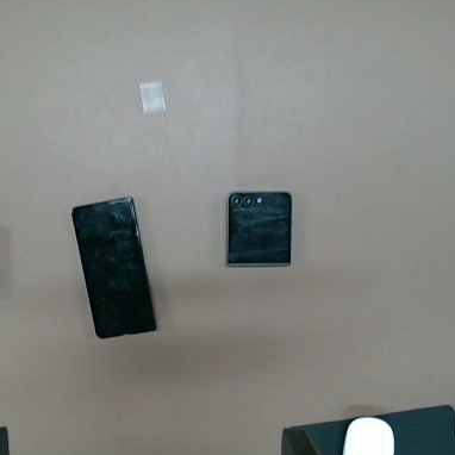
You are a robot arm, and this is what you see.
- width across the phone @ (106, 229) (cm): 7.2
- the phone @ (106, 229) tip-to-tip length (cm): 15.5
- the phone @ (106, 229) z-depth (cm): 52.1
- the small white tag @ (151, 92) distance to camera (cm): 49.7
